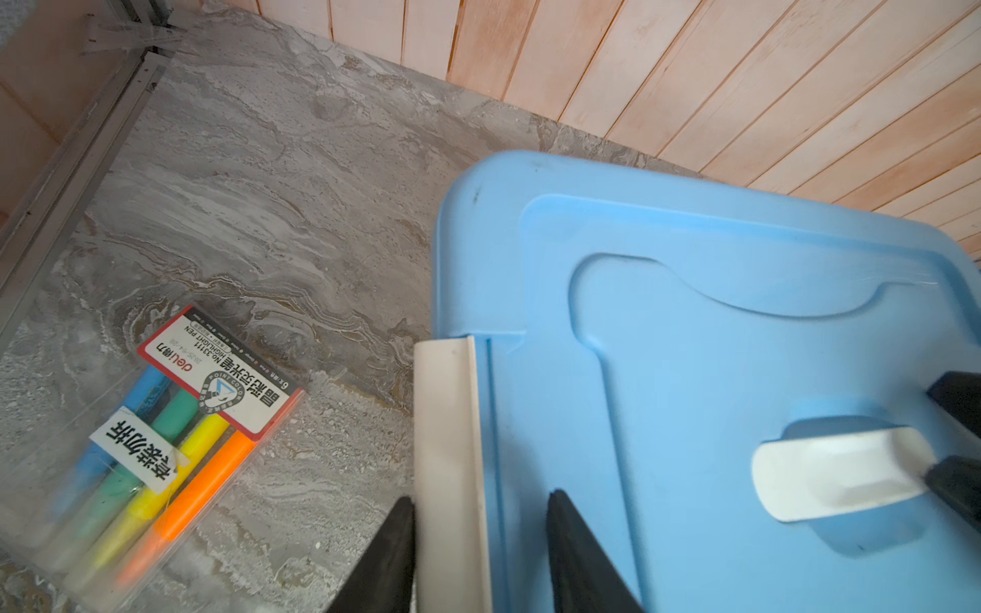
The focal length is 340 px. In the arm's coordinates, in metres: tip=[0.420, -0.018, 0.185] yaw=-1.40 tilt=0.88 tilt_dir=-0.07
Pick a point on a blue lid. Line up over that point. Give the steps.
Blue lid: at (682, 315)
Where the gripper would land: (477, 515)
Error right in the picture ≈ 0.080 m
Error up in the picture ≈ 0.060 m
Picture right, in the arm's axes = (cos(yaw), sin(yaw)) = (cos(-1.40), sin(-1.40)) = (0.170, -0.985)
Picture up, in the arm's axes = (-sin(yaw), cos(yaw)) = (0.985, 0.170)
Move = error right · picture right + error up · picture up = 0.080 · (0.170, -0.985) + 0.060 · (0.985, 0.170) = (0.073, -0.069) m
Goal = tip + move = (0.420, -0.018) + (0.073, -0.069) = (0.493, -0.087) m
Length of the move = √(0.073² + (-0.069)²) = 0.100 m
Lined up to begin with (within 0.02 m)? 0.100 ≥ 0.02, so no
